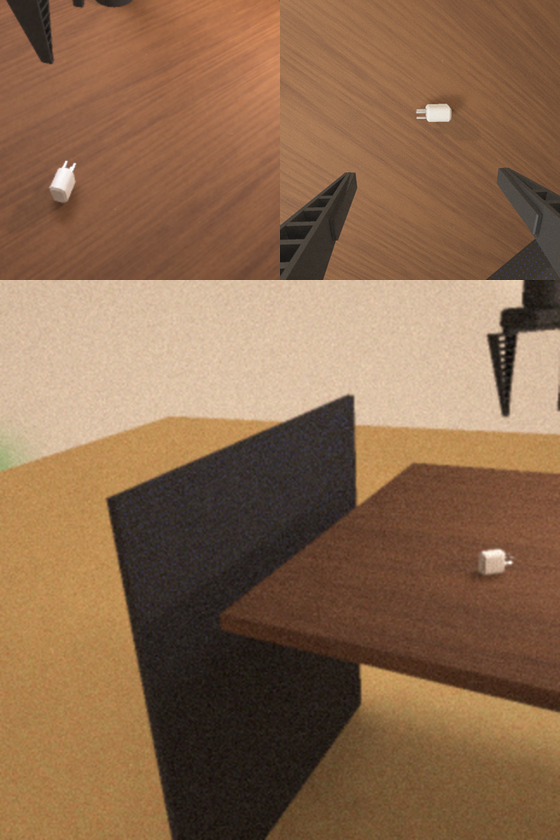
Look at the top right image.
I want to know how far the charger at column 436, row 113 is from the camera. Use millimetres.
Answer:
341 mm.
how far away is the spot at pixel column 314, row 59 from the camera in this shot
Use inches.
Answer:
13.4 in.
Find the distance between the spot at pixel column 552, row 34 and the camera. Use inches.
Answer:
13.8 in.
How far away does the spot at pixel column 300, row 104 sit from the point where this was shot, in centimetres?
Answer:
36.1 cm.
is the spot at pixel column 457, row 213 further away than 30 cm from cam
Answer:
Yes.
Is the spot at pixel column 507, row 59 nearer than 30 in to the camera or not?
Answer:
Yes.
